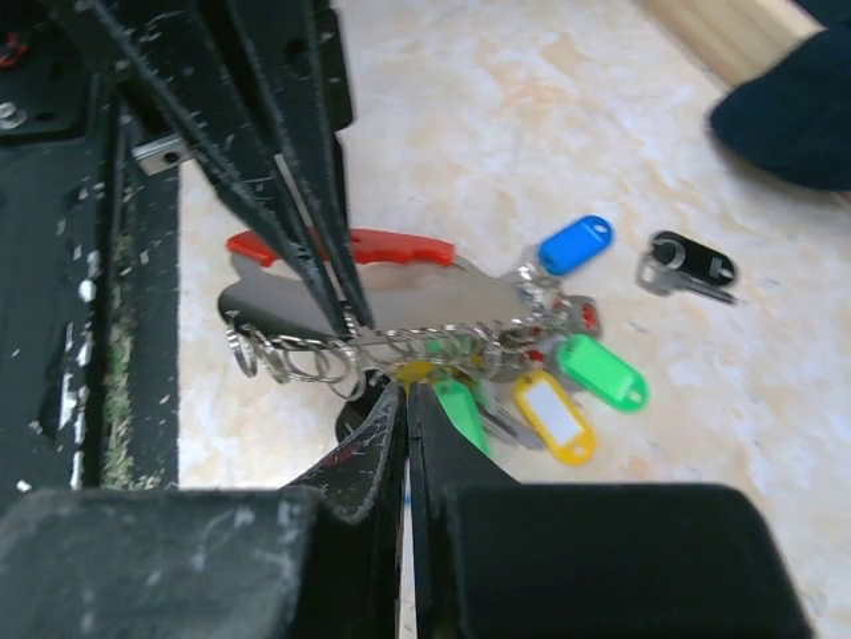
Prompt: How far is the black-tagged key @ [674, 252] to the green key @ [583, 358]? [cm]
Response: roughly 8.3cm

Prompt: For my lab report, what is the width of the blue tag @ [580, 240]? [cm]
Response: 2.1cm wide.

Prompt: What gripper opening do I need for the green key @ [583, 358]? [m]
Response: Probably around 0.021m.

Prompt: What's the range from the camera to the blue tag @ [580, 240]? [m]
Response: Estimated at 0.267m.

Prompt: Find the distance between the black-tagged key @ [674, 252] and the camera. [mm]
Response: 276mm.

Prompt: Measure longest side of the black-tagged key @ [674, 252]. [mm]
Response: It measures roughly 49mm.

